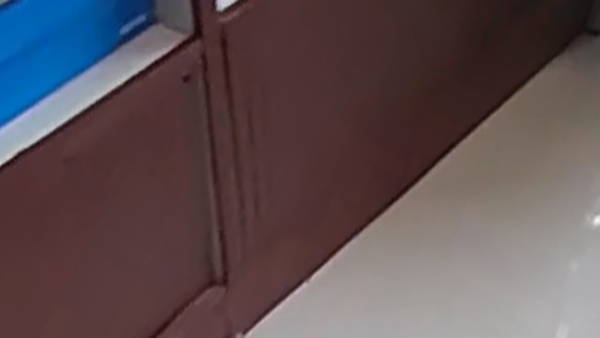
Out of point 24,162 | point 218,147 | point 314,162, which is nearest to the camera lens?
point 24,162

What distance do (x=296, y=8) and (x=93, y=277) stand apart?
20.17 inches

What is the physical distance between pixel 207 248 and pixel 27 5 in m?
0.398

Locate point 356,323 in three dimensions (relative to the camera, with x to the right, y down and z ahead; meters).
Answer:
(0.085, 0.234, 1.752)

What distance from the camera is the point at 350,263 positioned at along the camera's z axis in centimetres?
171.6

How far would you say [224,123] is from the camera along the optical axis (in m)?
1.356

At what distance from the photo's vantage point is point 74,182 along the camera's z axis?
3.948 feet

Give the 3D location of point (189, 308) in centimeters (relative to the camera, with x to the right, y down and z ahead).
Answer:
(-13.7, 17.3, 141.8)

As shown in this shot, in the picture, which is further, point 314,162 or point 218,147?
point 314,162

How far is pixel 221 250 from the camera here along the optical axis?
1.445 m

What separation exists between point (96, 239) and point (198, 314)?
9.84 inches

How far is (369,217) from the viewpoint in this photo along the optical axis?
5.704ft

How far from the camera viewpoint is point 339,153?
1.672 metres

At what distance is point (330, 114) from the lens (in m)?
1.637

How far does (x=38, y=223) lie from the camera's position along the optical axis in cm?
119.7

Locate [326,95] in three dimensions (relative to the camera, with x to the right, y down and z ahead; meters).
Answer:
(0.037, -0.104, 1.625)

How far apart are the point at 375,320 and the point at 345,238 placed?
181mm

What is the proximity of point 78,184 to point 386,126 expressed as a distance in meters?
0.642

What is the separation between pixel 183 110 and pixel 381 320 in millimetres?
679

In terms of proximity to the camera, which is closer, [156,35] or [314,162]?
[156,35]

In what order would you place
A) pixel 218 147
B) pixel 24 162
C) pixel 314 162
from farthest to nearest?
1. pixel 314 162
2. pixel 218 147
3. pixel 24 162

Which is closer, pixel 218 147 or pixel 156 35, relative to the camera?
pixel 156 35

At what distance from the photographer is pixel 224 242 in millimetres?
1446
